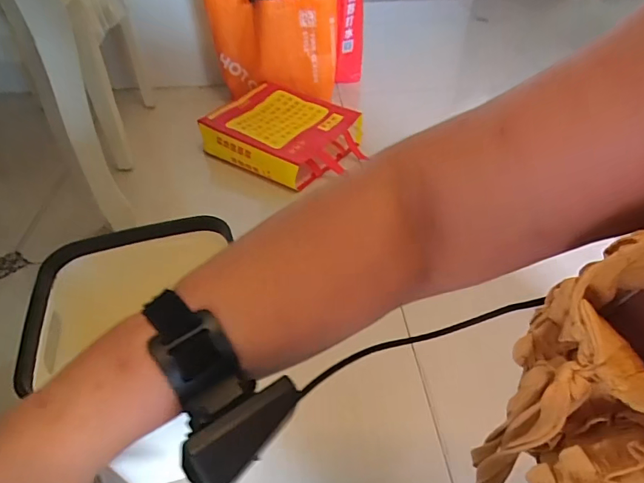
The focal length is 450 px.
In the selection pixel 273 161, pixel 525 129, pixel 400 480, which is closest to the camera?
pixel 525 129

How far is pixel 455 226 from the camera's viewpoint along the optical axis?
0.819 feet

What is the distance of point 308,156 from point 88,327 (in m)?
0.74

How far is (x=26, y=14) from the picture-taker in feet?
2.41

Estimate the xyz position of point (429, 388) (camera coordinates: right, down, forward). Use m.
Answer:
(0.146, 0.201, 0.607)

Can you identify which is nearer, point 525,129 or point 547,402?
point 547,402

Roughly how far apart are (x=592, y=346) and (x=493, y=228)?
3.12 inches

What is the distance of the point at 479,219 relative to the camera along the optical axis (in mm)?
243

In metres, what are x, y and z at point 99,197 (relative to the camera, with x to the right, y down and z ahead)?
(-0.492, -0.096, 0.987)

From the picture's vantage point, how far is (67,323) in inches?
23.07

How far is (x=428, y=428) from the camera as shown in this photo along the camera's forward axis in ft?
1.98

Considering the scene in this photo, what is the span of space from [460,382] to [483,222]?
42.4 cm

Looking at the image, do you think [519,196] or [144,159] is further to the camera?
[144,159]

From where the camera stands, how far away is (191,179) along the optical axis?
174.2 centimetres

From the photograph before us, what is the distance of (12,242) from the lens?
1.41 m

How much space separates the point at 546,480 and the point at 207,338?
17.8 cm

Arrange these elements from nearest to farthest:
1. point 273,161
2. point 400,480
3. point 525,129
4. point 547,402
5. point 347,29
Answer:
point 547,402
point 525,129
point 400,480
point 273,161
point 347,29

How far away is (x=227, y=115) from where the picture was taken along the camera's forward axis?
4.145 ft

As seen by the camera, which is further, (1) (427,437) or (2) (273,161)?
(2) (273,161)

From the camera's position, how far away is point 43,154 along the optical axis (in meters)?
1.55

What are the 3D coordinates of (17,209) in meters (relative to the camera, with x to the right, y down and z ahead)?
(-0.986, -0.101, 1.442)

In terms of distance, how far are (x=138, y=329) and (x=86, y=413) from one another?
4.5 cm
